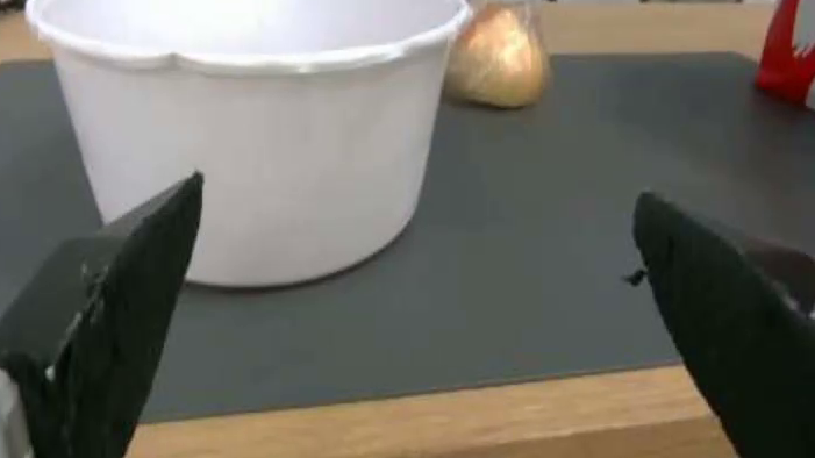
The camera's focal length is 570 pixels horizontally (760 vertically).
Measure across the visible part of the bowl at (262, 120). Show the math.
Real size ≈ 17.6 cm
Opposite edges: (71, 120), (435, 120)
Apparent size = 435 - 71 = 364 px
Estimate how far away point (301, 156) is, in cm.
24.5
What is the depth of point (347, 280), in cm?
28.8
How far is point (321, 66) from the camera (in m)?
0.223
